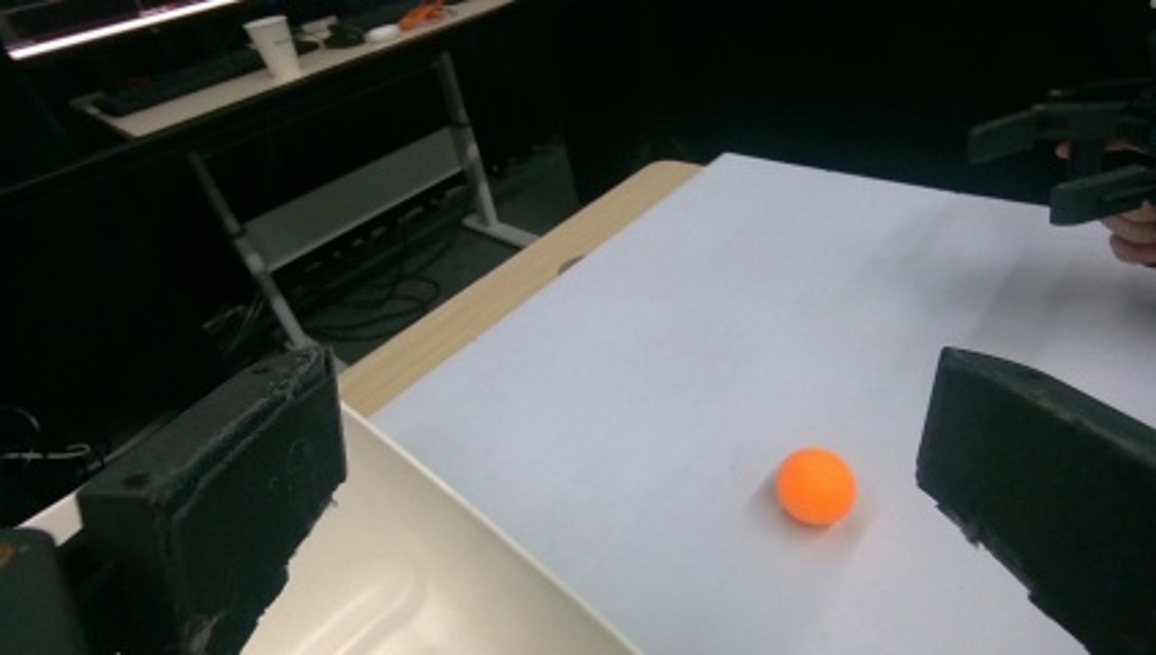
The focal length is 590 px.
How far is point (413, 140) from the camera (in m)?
2.124
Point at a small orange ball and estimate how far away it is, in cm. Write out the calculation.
Location: (816, 476)
Opposite edges: (816, 448), (816, 525)
Size in the image = 525 − 448 = 77 px
Physical size ≈ 4.0 cm
Depth = focal length × physical size ÷ size in the image = 590 × 4.0 ÷ 77 = 30.6 cm
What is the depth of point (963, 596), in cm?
28.5
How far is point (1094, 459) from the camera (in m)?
0.063
